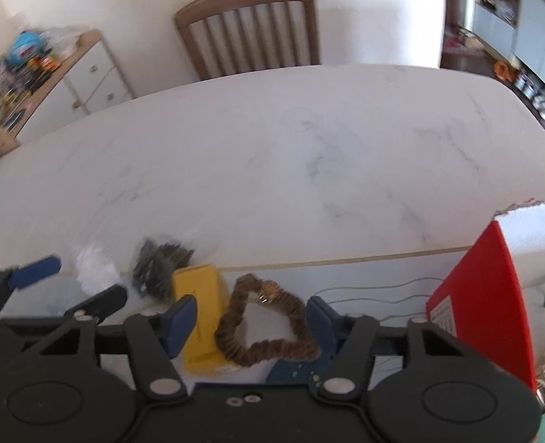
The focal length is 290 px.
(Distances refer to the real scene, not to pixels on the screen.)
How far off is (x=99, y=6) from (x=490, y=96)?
1.17 metres

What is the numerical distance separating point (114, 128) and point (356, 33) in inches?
36.53

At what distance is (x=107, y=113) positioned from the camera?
0.42 m

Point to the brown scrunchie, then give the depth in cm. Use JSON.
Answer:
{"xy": [264, 329], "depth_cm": 19.6}

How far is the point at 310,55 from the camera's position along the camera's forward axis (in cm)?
88.9

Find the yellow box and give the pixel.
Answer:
(200,299)

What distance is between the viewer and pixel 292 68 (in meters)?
0.38

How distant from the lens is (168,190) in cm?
28.6

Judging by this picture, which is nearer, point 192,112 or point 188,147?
point 188,147

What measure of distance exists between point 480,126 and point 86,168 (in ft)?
1.66

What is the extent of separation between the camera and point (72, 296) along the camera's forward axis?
0.24 m

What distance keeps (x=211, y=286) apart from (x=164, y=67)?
3.583ft

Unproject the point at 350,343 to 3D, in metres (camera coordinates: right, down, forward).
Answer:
(0.023, 0.034, 0.077)

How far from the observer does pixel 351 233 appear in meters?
0.23

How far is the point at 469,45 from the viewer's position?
1.73 metres

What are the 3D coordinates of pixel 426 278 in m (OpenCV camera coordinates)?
(0.115, 0.041, 0.195)

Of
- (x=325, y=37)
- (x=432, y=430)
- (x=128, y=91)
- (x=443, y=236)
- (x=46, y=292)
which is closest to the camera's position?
(x=432, y=430)

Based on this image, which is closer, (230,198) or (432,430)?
(432,430)

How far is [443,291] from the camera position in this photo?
15.2 cm
